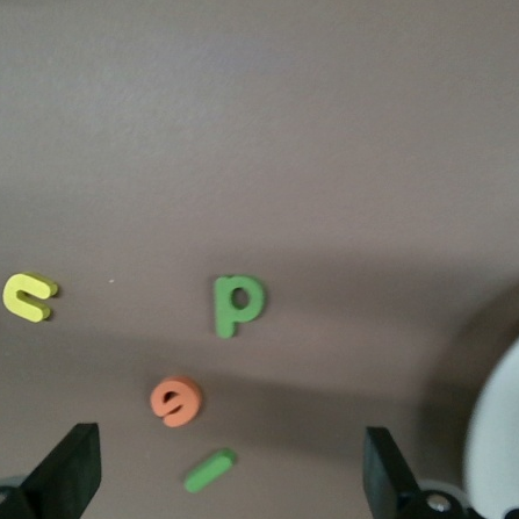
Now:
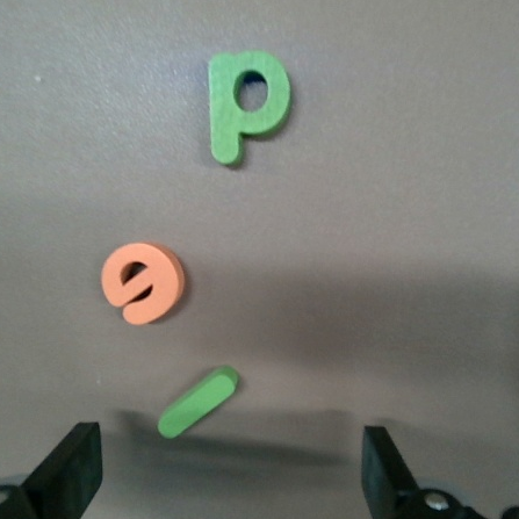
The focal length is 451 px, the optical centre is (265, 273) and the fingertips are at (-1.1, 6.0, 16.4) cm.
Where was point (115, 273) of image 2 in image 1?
[159, 397]
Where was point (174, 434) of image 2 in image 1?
[195, 490]
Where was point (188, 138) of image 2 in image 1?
[202, 322]
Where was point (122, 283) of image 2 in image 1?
[163, 403]
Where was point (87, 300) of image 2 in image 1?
[139, 412]
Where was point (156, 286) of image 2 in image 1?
[184, 405]
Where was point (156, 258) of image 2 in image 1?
[184, 389]
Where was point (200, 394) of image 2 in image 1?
[211, 466]
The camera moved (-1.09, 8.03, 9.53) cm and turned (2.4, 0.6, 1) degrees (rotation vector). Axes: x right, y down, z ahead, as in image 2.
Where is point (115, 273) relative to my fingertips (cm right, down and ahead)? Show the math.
Same point in image 1: (159, 397)
Lens distortion: small
With the camera's turn undone = (159, 397) rotated by (-2.4, -0.6, -1) degrees = (155, 420)
Parallax in y = 420 - 273 = 147 px
Pixels from centre = 420 - 273 = 147 px
Depth = (focal length * move down - pixels from centre * move ahead) / parallax = (451 * 8.03 - 147 * 9.53) / 147 = (3621.53 - 1400.91) / 147 = 2220.62 / 147 = 15.1 cm
Right of the camera = (x - centre x) * depth / focal length = (115 - 265) * 15.1 / 451 = -5.0 cm
Down from the camera = (y - centre y) * depth / focal length = (273 - 273) * 15.1 / 451 = 0.0 cm
Offset = (right, down, depth) - fingertips = (-5.0, 0.0, 15.1) - (-1.1, 6.0, 16.4) = (-3.9, -6.0, -1.3) cm
Between the fingers? no
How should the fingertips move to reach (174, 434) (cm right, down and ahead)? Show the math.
Same point in image 1: (195, 490)
Lens distortion: small
With the camera's turn undone = (195, 490) rotated by (-2.4, -0.6, -1) degrees = (193, 515)
Parallax in y = 515 - 434 = 81 px
Pixels from centre = 515 - 273 = 242 px
Depth = (focal length * move down - pixels from centre * move ahead) / parallax = (451 * 8.03 - 242 * 9.53) / 81 = (3621.53 - 2306.26) / 81 = 1315.27 / 81 = 16.2 cm
Right of the camera = (x - centre x) * depth / focal length = (174 - 265) * 16.2 / 451 = -3.3 cm
Down from the camera = (y - centre y) * depth / focal length = (434 - 273) * 16.2 / 451 = 5.8 cm
Offset = (right, down, depth) - fingertips = (-3.3, 5.8, 16.2) - (-1.1, 6.0, 16.4) = (-2.2, -0.2, -0.2) cm
Between the fingers? maybe
